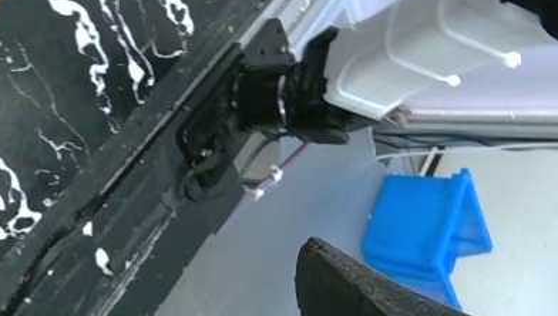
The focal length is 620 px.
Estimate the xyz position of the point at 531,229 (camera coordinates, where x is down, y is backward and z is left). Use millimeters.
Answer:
(290, -2691, -978)

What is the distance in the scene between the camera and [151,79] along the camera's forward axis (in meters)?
0.515

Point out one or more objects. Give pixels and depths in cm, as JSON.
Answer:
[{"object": "blue bin", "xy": [426, 232], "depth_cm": 86.5}]

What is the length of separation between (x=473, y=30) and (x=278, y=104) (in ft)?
0.717

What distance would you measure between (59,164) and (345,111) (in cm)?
23.6

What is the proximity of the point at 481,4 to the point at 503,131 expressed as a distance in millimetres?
511

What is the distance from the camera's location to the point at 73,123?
443 mm

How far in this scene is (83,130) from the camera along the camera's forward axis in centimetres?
45.1

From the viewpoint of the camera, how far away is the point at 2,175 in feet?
1.283

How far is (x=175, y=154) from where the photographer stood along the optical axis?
0.548 metres

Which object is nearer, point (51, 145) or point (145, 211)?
point (51, 145)

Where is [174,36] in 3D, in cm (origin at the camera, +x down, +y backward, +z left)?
(-10.7, -53.6, 9.3)

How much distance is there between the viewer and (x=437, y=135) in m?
0.892

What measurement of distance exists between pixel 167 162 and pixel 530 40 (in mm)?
293

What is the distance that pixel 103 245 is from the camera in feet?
1.564

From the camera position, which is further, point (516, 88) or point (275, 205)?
point (516, 88)

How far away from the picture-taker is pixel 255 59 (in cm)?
62.5

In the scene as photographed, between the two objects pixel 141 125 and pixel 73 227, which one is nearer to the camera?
pixel 73 227
